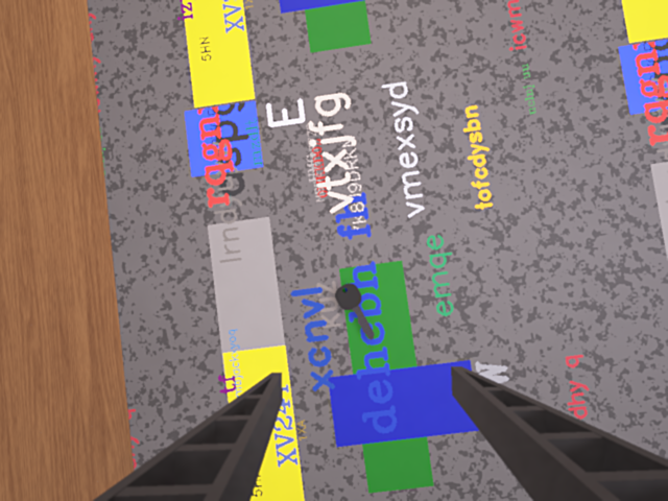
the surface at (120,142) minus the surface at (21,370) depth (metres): -0.762
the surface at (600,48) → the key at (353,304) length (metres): 0.283
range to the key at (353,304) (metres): 0.295
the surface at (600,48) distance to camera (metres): 0.301
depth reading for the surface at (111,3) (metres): 0.320
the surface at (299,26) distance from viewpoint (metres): 0.312
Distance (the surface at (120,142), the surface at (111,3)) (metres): 0.120
